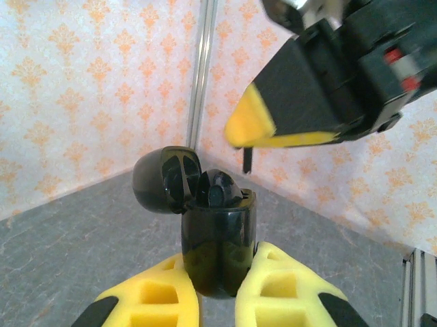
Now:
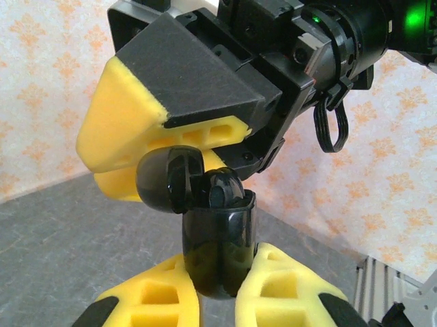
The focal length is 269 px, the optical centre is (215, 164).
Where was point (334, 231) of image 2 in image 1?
[375, 222]
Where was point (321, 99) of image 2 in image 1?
moved
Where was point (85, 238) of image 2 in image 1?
[123, 233]
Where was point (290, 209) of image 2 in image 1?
[325, 201]
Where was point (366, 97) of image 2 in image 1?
hidden
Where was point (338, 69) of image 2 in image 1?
moved
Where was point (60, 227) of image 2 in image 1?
[100, 223]
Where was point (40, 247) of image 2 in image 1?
[83, 242]
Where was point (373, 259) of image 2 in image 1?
[422, 252]
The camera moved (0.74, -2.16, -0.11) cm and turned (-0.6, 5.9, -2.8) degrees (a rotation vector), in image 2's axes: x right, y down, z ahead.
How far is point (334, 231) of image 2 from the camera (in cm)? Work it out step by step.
Same point in image 1: (375, 222)
Lens distortion: small
Corrected for the turn = (375, 222) rotated by (0.6, -5.9, 2.8) degrees = (337, 223)
Shift in y = 223 - 231 = -8 px, too small to triangulate
Estimated depth: about 74.9 cm
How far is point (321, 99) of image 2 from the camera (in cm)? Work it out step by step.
Same point in image 1: it moved, so can't triangulate
Estimated depth: about 15.2 cm
